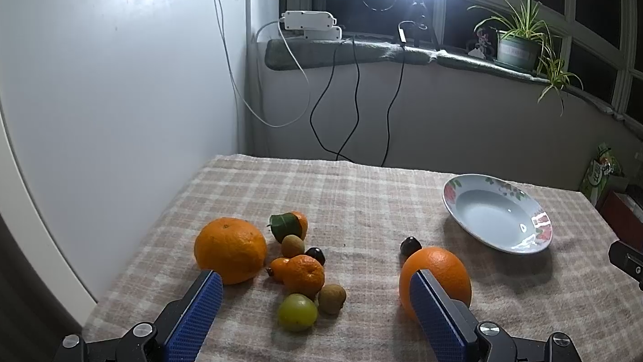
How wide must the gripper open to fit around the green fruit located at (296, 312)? 3.4 cm.
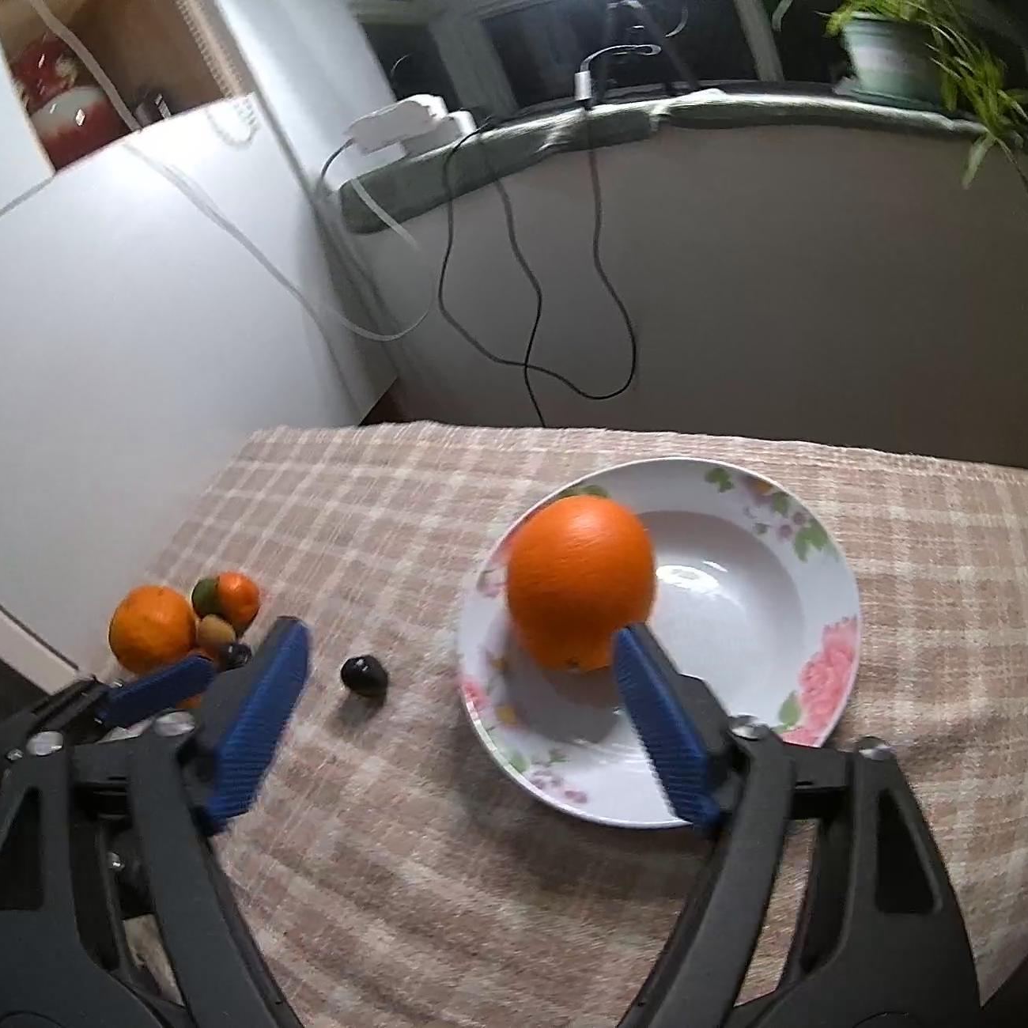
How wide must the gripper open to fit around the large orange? 6.2 cm.
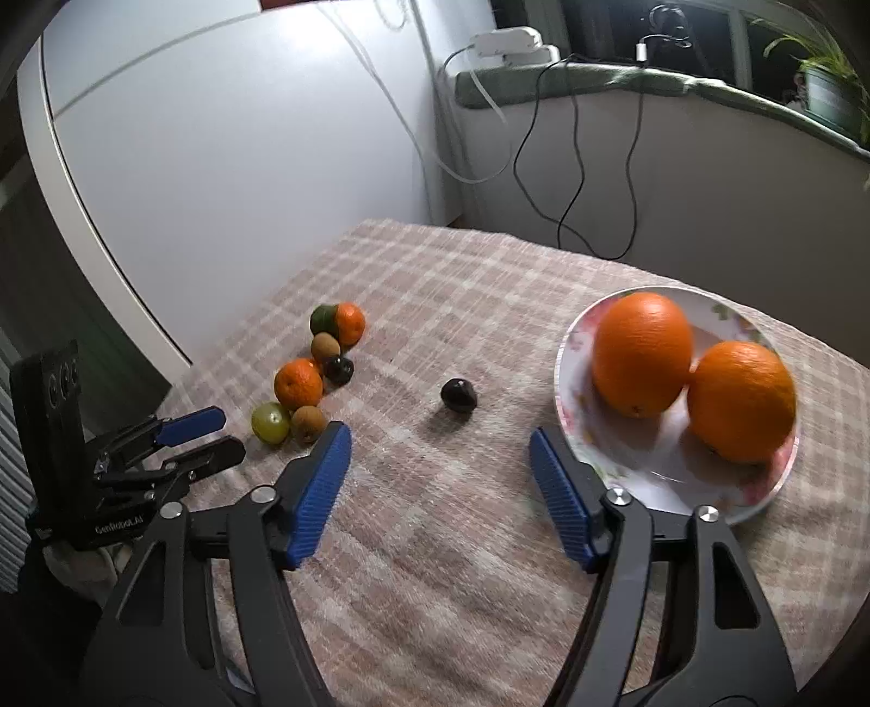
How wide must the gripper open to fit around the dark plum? 2.6 cm.
